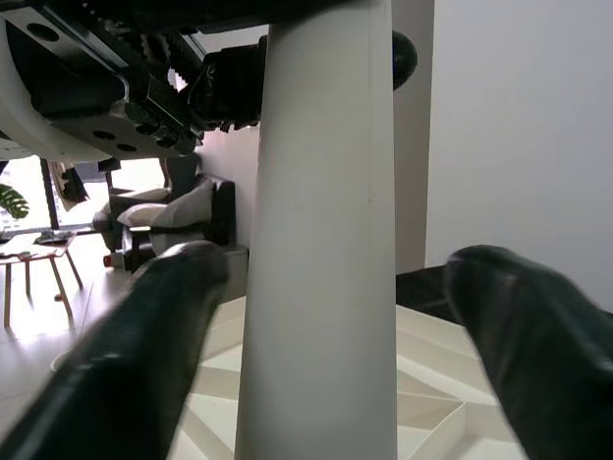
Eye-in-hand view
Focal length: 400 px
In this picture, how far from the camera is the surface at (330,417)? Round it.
8 centimeters.
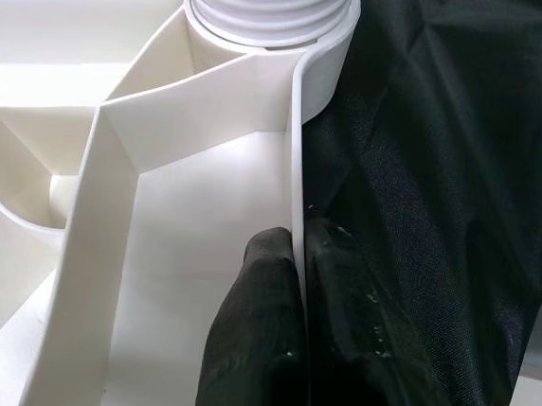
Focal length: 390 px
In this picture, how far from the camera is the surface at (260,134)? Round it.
15 centimeters.
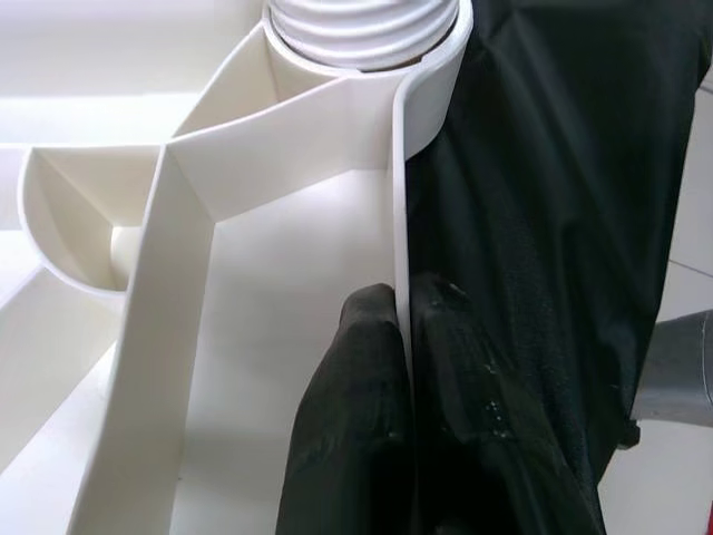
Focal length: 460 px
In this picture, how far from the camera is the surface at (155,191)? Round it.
12 centimeters.
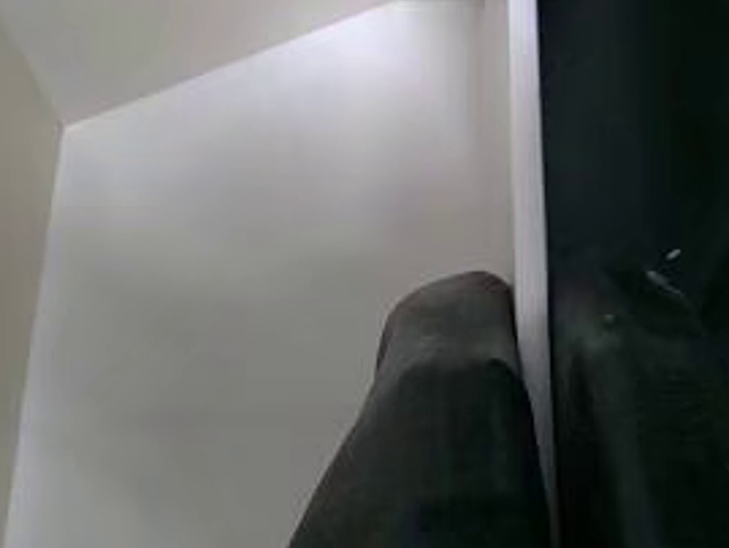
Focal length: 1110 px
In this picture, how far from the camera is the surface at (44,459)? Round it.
13 centimeters.
